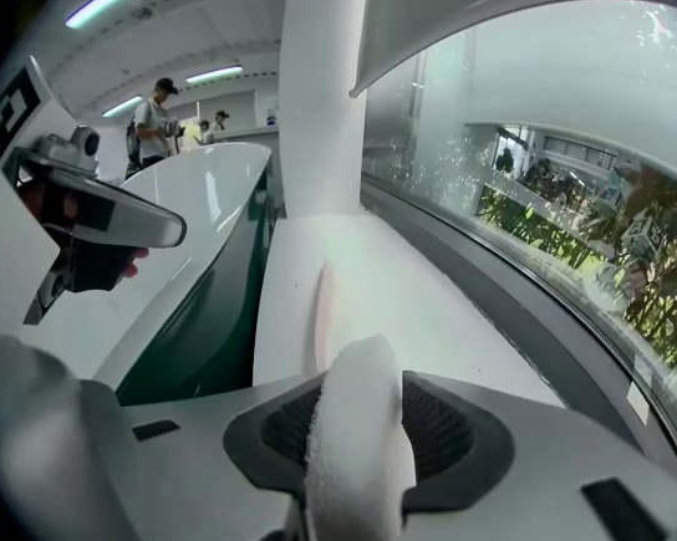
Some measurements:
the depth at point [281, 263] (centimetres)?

32 cm

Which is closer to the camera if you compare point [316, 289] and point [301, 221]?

Point [316, 289]

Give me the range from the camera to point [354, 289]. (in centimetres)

26 cm

